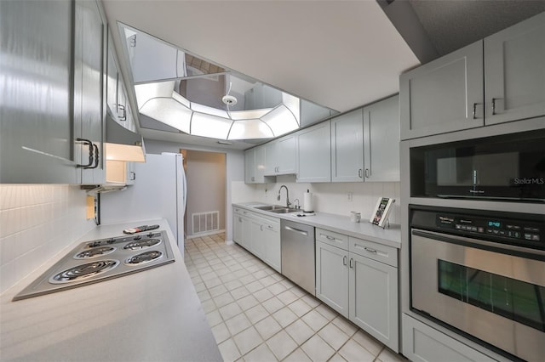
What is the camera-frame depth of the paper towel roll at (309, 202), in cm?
275.6
